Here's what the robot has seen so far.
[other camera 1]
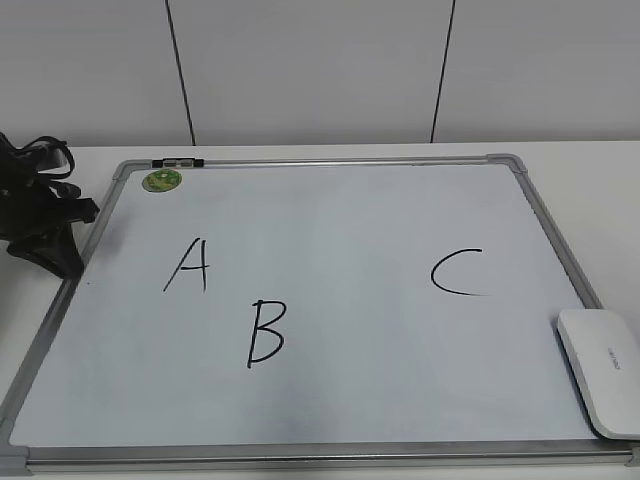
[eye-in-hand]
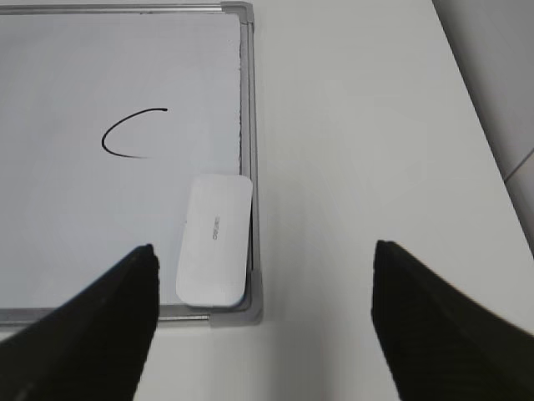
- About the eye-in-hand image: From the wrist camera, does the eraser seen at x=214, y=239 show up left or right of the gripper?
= left
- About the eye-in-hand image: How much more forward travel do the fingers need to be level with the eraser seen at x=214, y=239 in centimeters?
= 22.2
